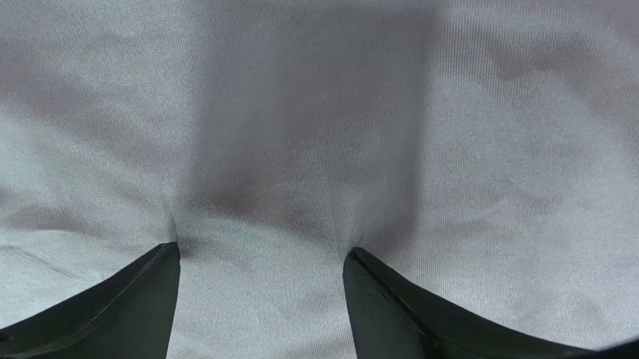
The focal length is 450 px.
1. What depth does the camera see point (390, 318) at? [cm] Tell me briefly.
It's about 9.9 centimeters away.
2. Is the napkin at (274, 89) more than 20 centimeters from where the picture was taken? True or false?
false
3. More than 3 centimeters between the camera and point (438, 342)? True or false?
true
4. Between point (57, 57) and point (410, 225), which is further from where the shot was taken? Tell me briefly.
Probably point (410, 225).
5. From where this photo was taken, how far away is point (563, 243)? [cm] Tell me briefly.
The depth is 15.4 centimeters.
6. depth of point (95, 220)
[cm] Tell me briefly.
About 14.4 centimeters.
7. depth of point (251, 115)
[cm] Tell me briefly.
Depth: 13.2 centimeters.
